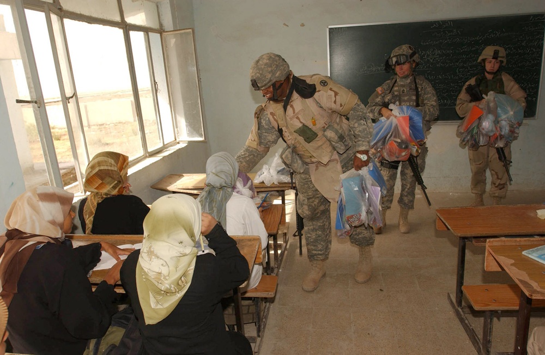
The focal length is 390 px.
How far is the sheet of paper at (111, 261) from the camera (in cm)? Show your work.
Endpoints: (93, 269), (142, 243)
True size ≈ 28.9 cm
Size in pixels = √((142 - 93)² + (269 - 243)²) = 55 px
Distance from the camera = focal length × true size / size in pixels = 390 × 28.9 / 55 = 204.9 cm
